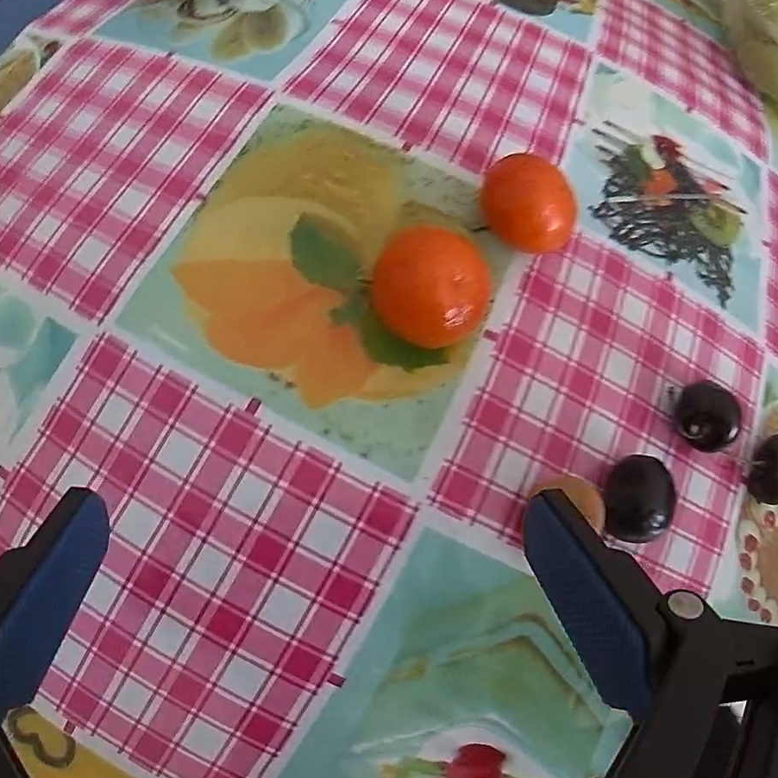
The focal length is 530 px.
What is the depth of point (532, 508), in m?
0.104
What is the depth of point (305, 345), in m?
0.174
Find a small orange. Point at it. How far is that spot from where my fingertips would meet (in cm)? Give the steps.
Where the fingertips would meet: pixel (311, 485), depth ≈ 13.1 cm
Small orange: pixel (432, 281), depth ≈ 15.0 cm
Forward = object depth - fingertip depth = 15.0 - 13.1 = 1.9 cm
Right of the fingertips ≈ 3.5 cm
Down from the fingertips ≈ -5.4 cm
Total distance = sqrt(forward^2 + right^2 + down^2) = sqrt(1.9^2 + 3.5^2 + (-5.4)^2) = 6.7 cm
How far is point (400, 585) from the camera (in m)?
0.148
